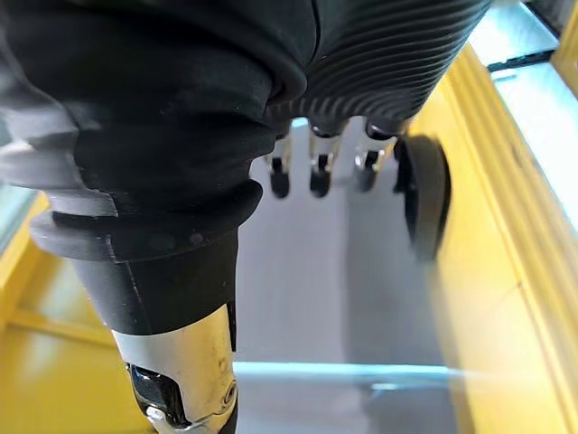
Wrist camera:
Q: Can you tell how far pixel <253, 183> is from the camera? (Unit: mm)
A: 83 mm
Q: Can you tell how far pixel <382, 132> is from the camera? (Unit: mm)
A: 125 mm
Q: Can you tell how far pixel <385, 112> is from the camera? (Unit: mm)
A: 102 mm
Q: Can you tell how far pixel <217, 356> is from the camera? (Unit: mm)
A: 91 mm
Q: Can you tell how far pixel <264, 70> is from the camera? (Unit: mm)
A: 63 mm
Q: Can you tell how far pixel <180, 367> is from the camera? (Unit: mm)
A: 85 mm
